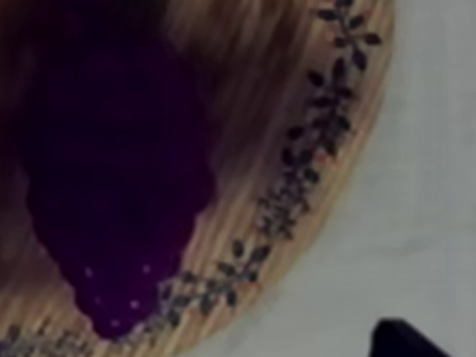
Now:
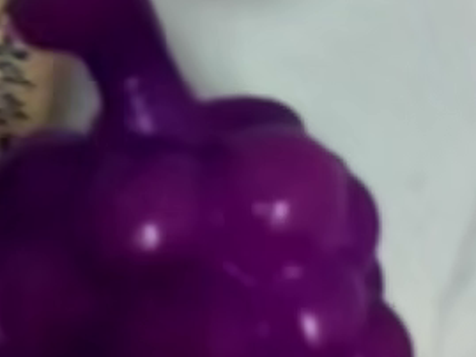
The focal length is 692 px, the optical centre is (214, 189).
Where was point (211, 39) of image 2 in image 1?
[462, 217]
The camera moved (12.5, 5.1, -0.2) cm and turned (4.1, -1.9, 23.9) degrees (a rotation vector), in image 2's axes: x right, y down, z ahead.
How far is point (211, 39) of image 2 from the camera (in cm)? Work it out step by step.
Same point in image 1: (462, 217)
Lens distortion: too large to triangulate
Estimated depth ≈ 30.0 cm
